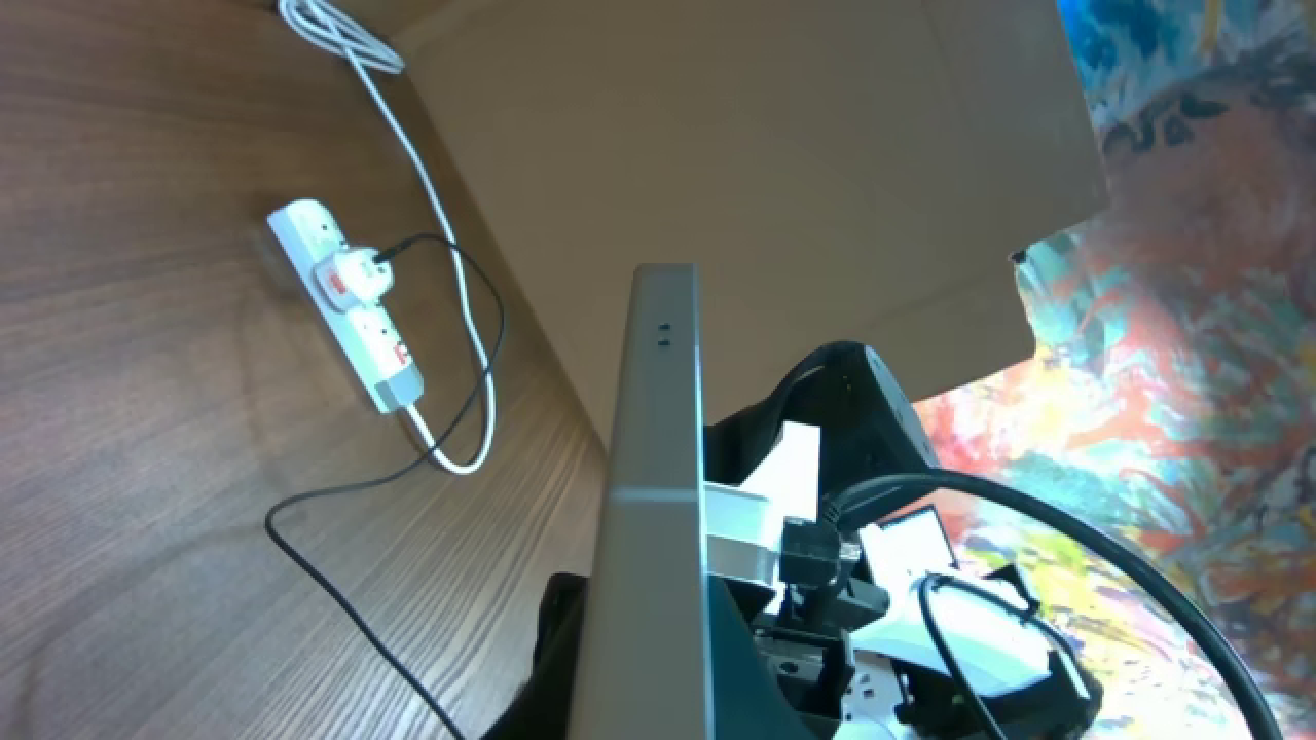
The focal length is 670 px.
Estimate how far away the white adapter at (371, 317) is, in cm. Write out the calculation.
Physical size ~ 20.2 cm
Edge pixels: (301, 200), (418, 396)
Apparent size = sqrt((418 - 301)**2 + (396 - 200)**2) = 228 px
Distance = focal length * physical size / apparent size = 670 * 20.2 / 228 = 59.4 cm
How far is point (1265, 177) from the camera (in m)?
2.140
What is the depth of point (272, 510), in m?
0.475
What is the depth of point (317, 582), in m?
0.487
